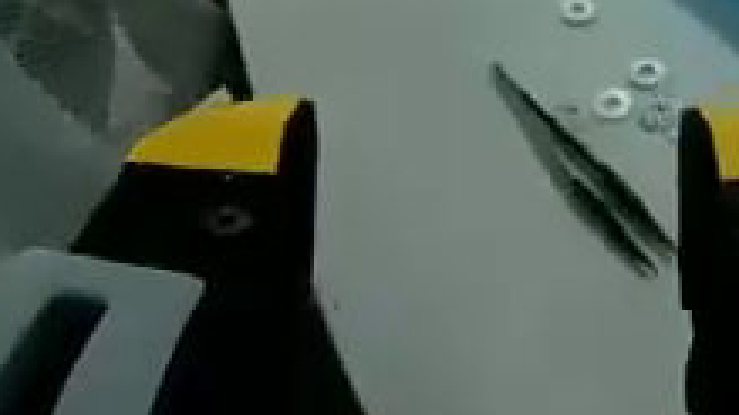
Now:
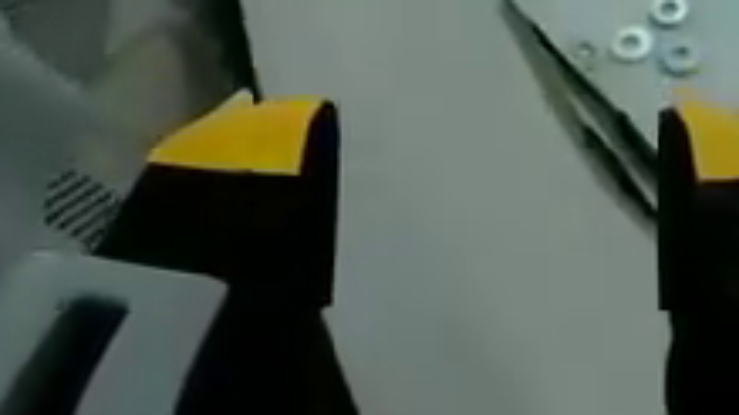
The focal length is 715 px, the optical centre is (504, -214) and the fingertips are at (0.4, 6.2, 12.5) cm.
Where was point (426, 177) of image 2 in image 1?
[429, 228]
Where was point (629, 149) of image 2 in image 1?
[615, 199]
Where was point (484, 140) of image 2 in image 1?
[481, 195]
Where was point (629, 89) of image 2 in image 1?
[613, 145]
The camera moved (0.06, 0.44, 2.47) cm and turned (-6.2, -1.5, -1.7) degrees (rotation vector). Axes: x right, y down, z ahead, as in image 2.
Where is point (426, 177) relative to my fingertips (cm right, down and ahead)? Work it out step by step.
Match in image 1: (429, 228)
Lens distortion: too large to triangulate
Estimated depth: about 21.2 cm
Right of the camera: about -2.6 cm
Down from the camera: about 13.1 cm
Offset = (right, down, depth) - fingertips = (-2.6, 13.1, 21.2) - (0.4, 6.2, 12.5) = (-3.0, 6.9, 8.7) cm
Is that point where the fingertips would close? no
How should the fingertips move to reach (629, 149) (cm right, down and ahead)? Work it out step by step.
Match in image 1: (615, 199)
Lens distortion: too large to triangulate
Estimated depth: about 21.0 cm
Right of the camera: about 4.1 cm
Down from the camera: about 11.9 cm
Offset = (right, down, depth) - fingertips = (4.1, 11.9, 21.0) - (0.4, 6.2, 12.5) = (3.7, 5.7, 8.5) cm
Is that point where the fingertips would close? no
